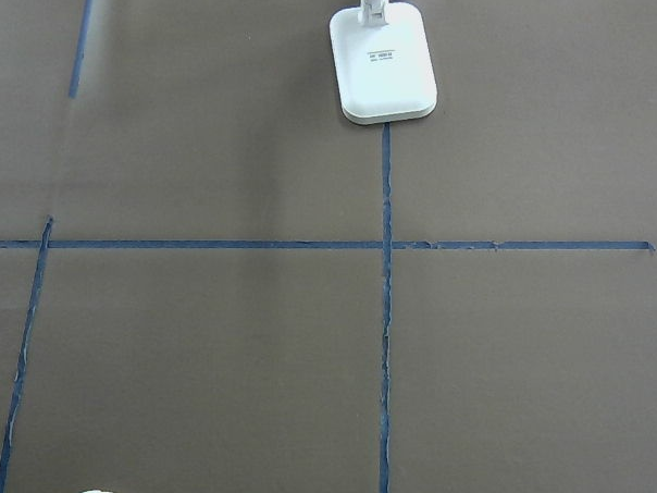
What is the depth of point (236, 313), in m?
0.868
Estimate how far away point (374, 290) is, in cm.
87.9
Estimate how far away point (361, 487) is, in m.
0.795
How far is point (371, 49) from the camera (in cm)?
97.1
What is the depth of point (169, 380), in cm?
83.9
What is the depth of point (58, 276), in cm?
88.5
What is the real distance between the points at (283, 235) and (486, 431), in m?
0.333
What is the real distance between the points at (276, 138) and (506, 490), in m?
0.514
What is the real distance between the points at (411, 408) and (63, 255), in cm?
45.1
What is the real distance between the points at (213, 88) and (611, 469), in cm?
68.0
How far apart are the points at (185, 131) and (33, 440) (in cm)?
41.5
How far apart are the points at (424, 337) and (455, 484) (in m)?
0.169
